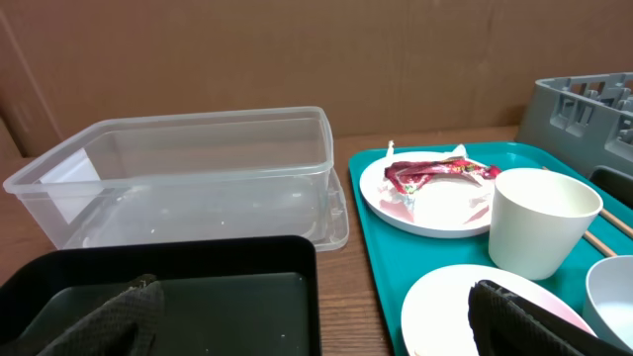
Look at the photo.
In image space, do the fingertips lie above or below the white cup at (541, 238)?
Below
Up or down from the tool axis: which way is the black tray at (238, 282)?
Down
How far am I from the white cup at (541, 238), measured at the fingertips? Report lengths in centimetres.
Approx. 25.0 centimetres
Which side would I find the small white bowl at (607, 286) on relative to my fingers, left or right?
Right
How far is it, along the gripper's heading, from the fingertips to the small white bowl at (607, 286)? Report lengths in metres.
Approx. 0.122 metres
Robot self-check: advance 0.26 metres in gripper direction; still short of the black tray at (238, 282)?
No
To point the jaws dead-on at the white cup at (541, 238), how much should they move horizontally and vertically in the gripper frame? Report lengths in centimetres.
Right: 18.5 centimetres / down: 8.8 centimetres
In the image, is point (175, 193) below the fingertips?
No
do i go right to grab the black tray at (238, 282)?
No
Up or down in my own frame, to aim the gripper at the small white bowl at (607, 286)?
Down
